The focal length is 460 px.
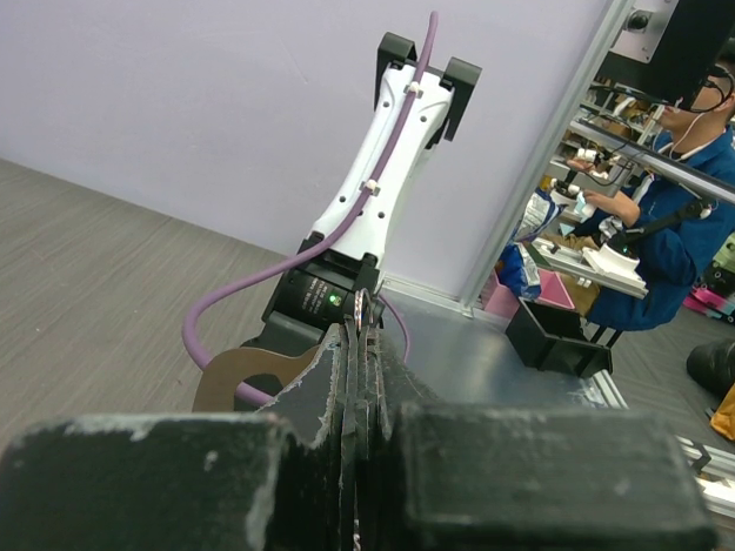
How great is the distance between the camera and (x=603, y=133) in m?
0.91

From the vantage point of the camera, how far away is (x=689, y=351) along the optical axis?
10.959 feet

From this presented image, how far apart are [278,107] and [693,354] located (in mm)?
3370

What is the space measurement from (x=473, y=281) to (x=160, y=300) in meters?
0.57

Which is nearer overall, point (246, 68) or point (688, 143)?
point (246, 68)

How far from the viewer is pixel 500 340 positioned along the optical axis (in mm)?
873

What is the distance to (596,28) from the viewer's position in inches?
28.01

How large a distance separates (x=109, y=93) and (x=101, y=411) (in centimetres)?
59.2

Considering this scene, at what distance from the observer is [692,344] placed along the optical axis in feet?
11.43

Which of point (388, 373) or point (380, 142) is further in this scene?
point (380, 142)

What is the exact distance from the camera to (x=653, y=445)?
0.109 ft

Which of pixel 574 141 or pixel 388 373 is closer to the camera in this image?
pixel 388 373

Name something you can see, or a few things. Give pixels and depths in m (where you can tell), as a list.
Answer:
- person [681, 246]: 1.342 m
- keyring [361, 309]

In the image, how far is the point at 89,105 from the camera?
813mm

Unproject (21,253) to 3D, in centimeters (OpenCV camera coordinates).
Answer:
(-48.6, -3.1, 64.3)

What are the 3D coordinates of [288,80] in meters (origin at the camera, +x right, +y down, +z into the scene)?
(-0.133, -0.330, 0.779)

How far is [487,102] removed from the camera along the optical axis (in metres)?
0.78

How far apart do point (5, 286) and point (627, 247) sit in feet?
4.84
